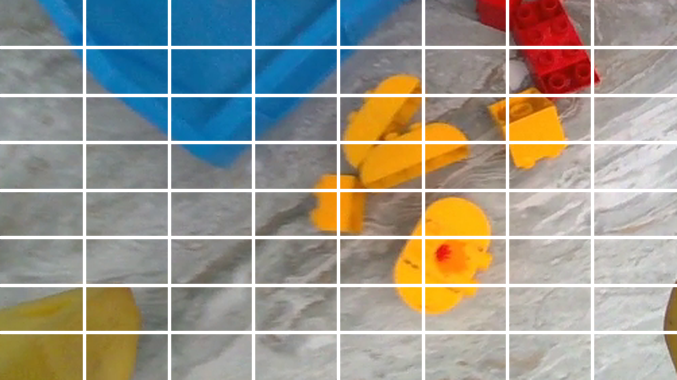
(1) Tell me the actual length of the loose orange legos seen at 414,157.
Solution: about 6.2 centimetres
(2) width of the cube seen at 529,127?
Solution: about 3.3 centimetres
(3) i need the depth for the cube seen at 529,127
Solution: about 29.6 centimetres
